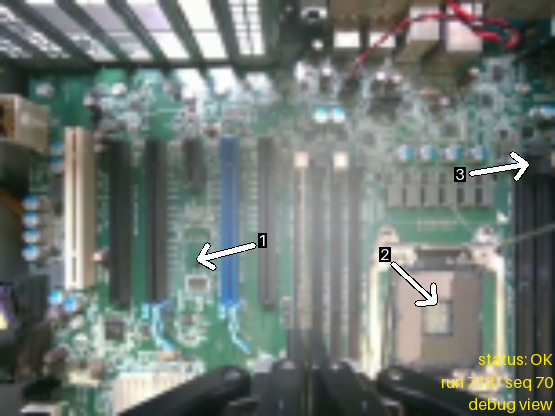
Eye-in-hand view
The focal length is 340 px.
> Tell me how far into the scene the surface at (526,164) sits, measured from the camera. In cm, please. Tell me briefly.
The depth is 18.8 cm.
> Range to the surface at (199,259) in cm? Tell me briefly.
That's 19.3 cm.
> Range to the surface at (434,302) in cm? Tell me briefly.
Somewhere near 19.1 cm.
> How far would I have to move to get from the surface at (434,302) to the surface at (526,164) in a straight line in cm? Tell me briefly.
The distance is about 9.3 cm.
